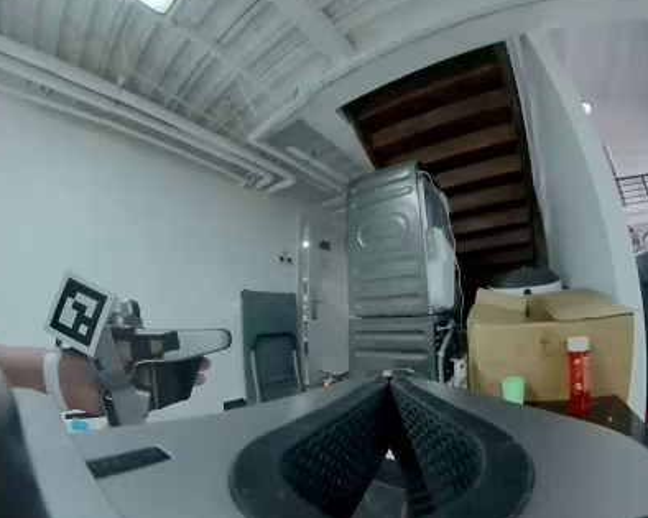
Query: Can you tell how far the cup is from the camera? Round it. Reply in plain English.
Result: The camera is 0.5 m from the cup.
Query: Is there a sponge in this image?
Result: No.
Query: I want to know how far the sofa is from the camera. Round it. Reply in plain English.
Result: This photo doesn't show any sofa.
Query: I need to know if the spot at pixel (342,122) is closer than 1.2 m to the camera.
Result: No.
